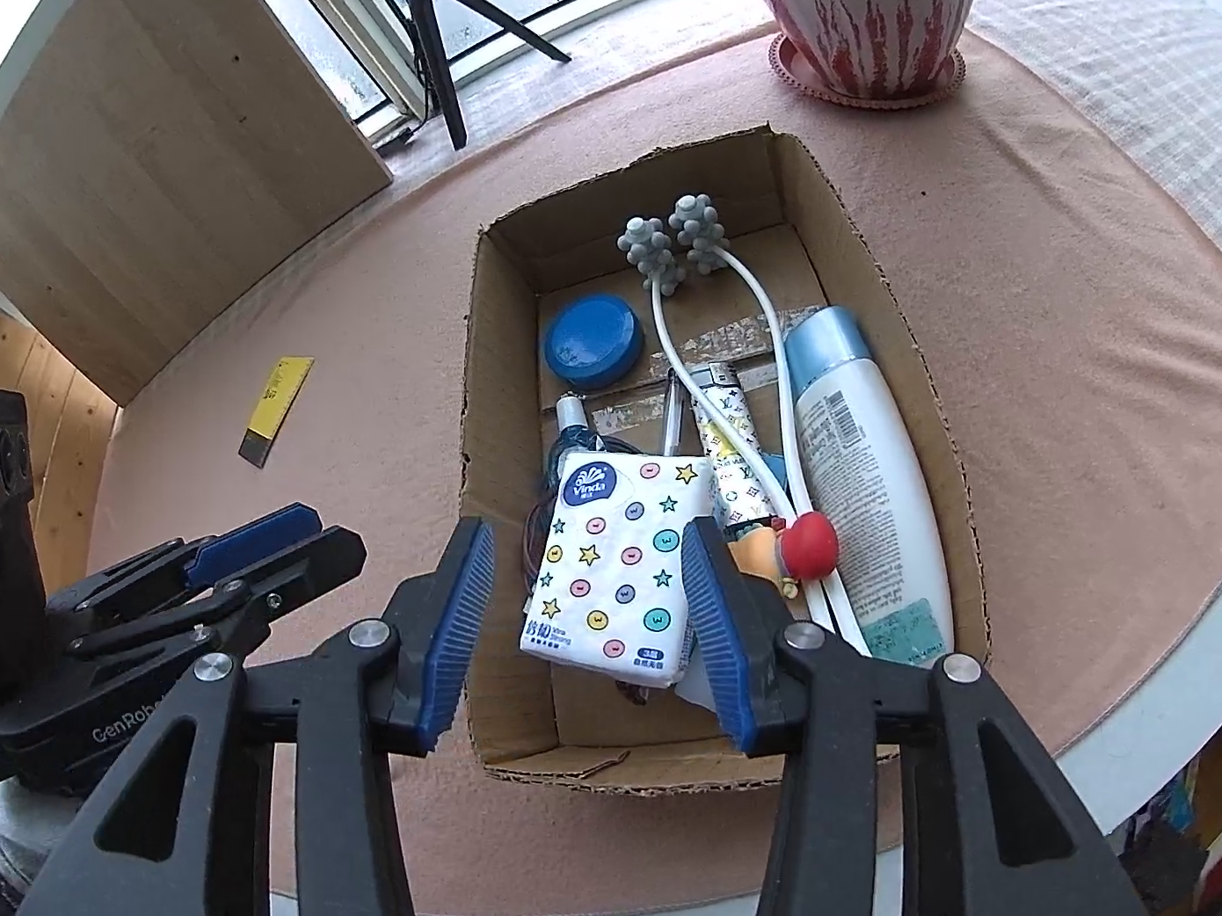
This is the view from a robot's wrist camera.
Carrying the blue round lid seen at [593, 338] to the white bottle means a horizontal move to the right in the frame.
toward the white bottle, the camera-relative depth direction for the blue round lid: closer
